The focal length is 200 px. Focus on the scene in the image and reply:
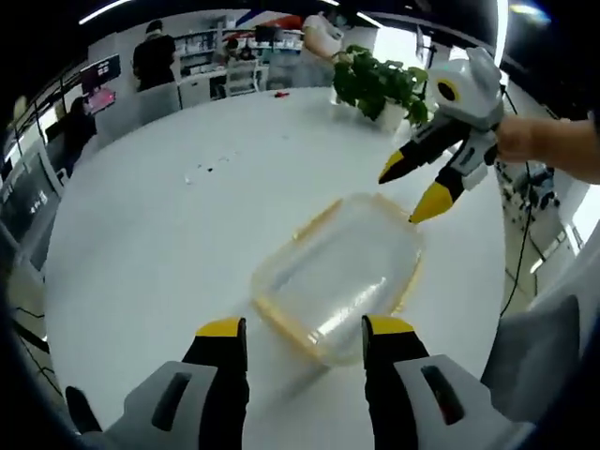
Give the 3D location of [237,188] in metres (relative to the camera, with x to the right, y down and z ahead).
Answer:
(-0.114, -0.063, 0.320)

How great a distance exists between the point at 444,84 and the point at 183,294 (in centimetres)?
36.5

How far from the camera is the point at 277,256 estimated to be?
0.242 metres

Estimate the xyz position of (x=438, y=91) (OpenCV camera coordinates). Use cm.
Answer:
(14.2, -14.3, 13.8)

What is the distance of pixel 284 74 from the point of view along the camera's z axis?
1892 mm

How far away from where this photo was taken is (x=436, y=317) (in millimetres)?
201

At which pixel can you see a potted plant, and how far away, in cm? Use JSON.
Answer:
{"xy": [380, 84], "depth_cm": 45.5}

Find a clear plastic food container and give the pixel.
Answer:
(337, 277)

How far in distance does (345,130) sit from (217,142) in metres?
0.365

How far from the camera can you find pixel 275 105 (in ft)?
2.190

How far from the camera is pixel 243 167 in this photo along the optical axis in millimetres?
363

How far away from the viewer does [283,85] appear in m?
1.967

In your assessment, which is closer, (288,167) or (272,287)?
(272,287)

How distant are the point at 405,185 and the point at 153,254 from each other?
1.581 feet

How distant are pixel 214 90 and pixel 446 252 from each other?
2963 millimetres

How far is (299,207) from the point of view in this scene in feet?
0.997

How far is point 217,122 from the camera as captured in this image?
525 millimetres

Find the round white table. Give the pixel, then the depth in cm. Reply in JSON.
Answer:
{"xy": [169, 244], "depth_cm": 23.4}

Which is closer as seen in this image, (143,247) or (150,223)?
(143,247)

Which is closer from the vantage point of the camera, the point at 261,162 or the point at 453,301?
the point at 453,301
